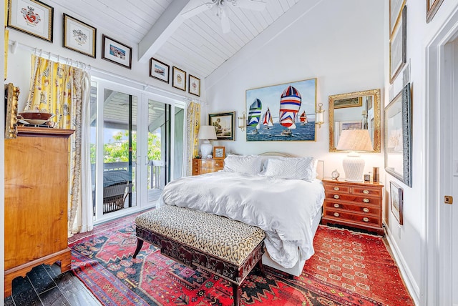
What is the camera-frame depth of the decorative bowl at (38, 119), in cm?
179.9
